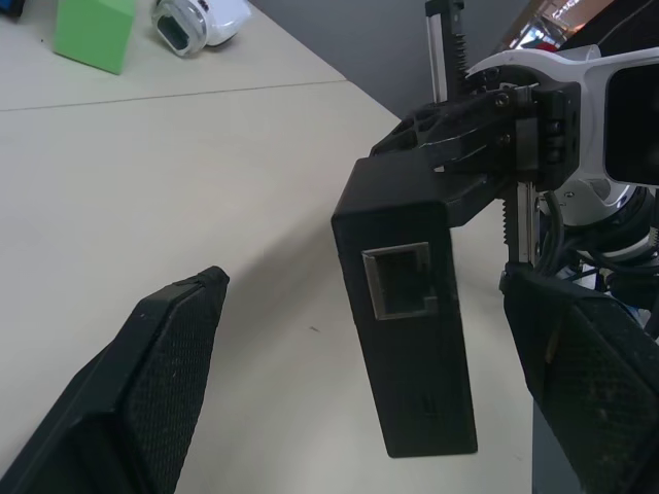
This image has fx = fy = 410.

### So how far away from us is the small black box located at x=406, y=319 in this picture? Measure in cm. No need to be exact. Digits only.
9

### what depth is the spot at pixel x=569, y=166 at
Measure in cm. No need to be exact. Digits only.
15

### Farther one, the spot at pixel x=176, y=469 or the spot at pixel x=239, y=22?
spot at pixel x=239, y=22

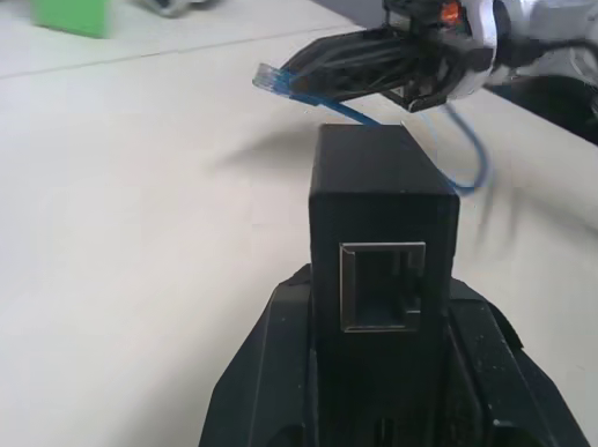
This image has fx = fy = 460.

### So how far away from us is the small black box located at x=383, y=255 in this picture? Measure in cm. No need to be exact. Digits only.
7

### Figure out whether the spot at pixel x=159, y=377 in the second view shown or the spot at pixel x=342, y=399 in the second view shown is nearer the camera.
spot at pixel x=342, y=399 in the second view shown

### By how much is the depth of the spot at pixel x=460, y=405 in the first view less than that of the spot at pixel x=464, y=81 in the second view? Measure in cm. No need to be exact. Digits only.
16

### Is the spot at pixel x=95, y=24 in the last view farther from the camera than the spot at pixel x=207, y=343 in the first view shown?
yes

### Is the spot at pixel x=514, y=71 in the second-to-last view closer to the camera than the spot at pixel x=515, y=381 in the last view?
no

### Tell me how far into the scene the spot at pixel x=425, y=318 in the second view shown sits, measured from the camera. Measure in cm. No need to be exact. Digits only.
7

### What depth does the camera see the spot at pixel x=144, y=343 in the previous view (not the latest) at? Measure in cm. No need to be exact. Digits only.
6

